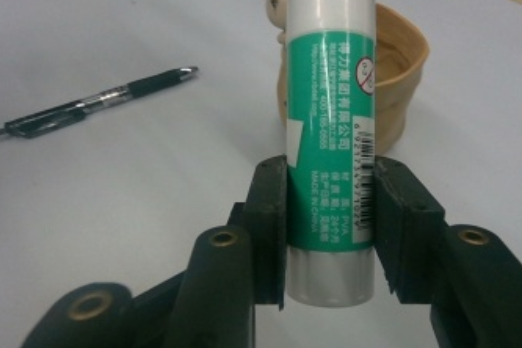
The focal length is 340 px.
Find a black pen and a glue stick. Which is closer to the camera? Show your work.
Black pen: at (32, 126), depth ≈ 23.5 cm
Glue stick: at (329, 27), depth ≈ 7.8 cm
Compare the depths: 7.8 < 23.5
Closer to the camera: glue stick
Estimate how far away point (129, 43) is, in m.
0.302
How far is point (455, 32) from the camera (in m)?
0.304
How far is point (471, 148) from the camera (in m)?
0.229
